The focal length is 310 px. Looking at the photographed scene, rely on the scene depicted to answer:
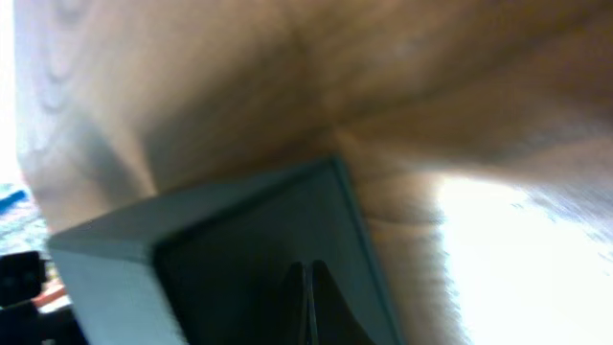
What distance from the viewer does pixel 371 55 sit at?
108 millimetres

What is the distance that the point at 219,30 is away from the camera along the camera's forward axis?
0.495 ft

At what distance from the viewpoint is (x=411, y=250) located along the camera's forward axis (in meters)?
0.124

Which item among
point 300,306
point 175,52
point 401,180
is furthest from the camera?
point 175,52

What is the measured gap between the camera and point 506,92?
0.087 meters

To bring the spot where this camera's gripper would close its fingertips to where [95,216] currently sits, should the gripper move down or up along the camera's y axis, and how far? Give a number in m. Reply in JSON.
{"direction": "down", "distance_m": 0.028}

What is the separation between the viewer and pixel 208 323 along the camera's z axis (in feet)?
0.271

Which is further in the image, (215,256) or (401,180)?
(401,180)

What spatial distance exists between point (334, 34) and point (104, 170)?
0.322m

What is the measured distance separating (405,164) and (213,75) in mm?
111

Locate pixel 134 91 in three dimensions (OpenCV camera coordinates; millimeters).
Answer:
(-126, -59, 229)

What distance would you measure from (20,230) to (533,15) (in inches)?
49.13

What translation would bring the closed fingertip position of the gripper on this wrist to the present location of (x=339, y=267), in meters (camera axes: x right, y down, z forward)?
(0.014, 0.002, 0.025)

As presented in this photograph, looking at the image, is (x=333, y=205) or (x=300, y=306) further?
(x=333, y=205)

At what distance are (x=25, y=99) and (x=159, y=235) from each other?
550 millimetres

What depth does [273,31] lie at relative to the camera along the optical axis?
13.1cm

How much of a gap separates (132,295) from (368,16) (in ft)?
0.386

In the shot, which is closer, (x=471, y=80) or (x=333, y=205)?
(x=471, y=80)

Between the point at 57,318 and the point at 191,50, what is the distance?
0.246 m

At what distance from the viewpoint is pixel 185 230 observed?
0.278 feet

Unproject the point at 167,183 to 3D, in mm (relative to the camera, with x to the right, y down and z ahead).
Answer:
(-108, 10, 246)

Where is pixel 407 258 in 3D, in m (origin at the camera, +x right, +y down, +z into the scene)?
(0.042, 0.036, 0.126)

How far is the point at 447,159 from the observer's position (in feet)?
0.338

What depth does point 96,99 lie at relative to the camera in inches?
11.13

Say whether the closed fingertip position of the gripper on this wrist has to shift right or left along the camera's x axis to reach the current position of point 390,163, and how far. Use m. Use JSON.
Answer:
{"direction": "right", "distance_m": 0.033}

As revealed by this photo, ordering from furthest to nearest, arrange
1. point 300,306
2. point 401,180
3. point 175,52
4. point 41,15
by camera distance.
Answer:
point 41,15
point 175,52
point 401,180
point 300,306

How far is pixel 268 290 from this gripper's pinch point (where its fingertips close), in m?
0.011
